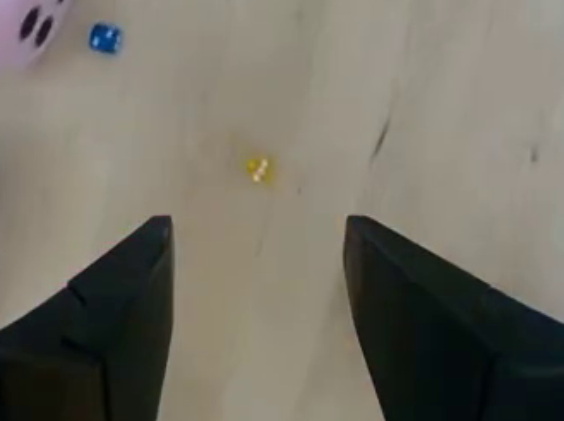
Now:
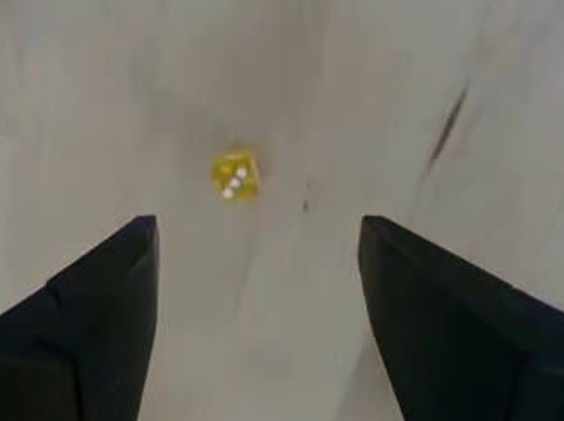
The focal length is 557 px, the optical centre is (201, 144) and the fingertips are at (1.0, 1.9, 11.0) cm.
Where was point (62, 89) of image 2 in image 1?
[148, 114]
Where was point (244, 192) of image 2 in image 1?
[261, 179]
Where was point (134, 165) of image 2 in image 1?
[188, 162]
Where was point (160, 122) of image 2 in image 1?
[209, 134]
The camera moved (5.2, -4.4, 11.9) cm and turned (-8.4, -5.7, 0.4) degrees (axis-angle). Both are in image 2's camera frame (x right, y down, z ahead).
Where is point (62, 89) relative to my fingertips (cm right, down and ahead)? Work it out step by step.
In image 1: (148, 114)
Lens distortion: small
Without the rotation = (148, 114) rotated by (8.4, 5.7, -0.4) degrees = (203, 31)
Shift in x = 203 - 62 = 141 px
Pixels from centre = 203 - 201 = 2 px
Depth = (focal length * move right - pixels from centre * move ahead) / shift = (557 * 5.2 - 2 * 11.9) / 141 = (2896.4 - 23.8) / 141 = 2872.6 / 141 = 20.4 cm
Right of the camera = (x - centre x) * depth / focal length = (62 - 201) * 20.4 / 557 = -5.1 cm
Down from the camera = (y - centre y) * depth / focal length = (89 - 144) * 20.4 / 557 = -2.0 cm
Offset = (right, down, depth) - fingertips = (-5.1, -2.0, 20.4) - (1.0, 1.9, 11.0) = (-6.1, -3.9, 9.4) cm
If I closed now, would that point be between the fingertips? no
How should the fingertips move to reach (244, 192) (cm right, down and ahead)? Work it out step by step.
In image 1: (261, 179)
Lens distortion: small
Without the rotation = (261, 179) rotated by (8.4, 5.7, -0.4) degrees = (318, 96)
Shift in y = 96 - 192 = -96 px
Pixels from centre = 96 - 144 = -48 px
Depth = (focal length * move down - pixels from centre * move ahead) / shift = (557 * (-4.4) - (-48) * 11.9) / (-96) = (-2450.8 - (-571.2)) / (-96) = -1879.6 / (-96) = 19.6 cm
Right of the camera = (x - centre x) * depth / focal length = (244 - 201) * 19.6 / 557 = 1.5 cm
Down from the camera = (y - centre y) * depth / focal length = (192 - 144) * 19.6 / 557 = 1.7 cm
Offset = (right, down, depth) - fingertips = (1.5, 1.7, 19.6) - (1.0, 1.9, 11.0) = (0.5, -0.2, 8.6) cm
If I closed now, would that point be between the fingertips? no
